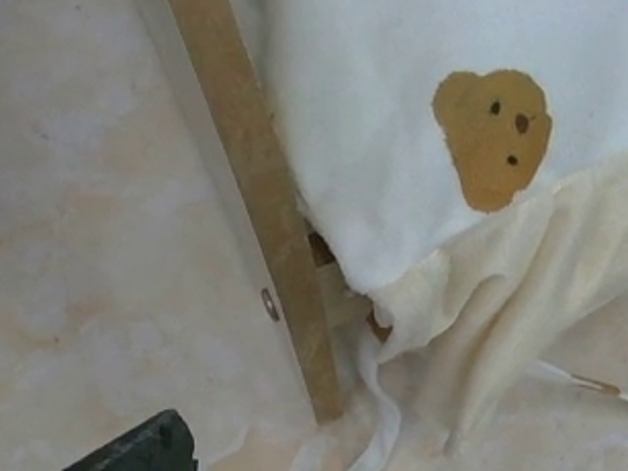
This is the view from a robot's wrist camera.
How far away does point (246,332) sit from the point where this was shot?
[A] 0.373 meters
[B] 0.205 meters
[A] 0.373 meters
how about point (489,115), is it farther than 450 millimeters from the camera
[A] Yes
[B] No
[B] No
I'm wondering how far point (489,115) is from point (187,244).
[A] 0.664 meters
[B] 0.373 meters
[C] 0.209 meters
[C] 0.209 meters
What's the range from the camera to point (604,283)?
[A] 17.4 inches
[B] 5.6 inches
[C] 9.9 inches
[C] 9.9 inches
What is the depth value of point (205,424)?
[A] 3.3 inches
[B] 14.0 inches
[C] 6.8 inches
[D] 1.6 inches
[B] 14.0 inches
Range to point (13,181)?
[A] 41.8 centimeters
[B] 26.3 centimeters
[A] 41.8 centimeters
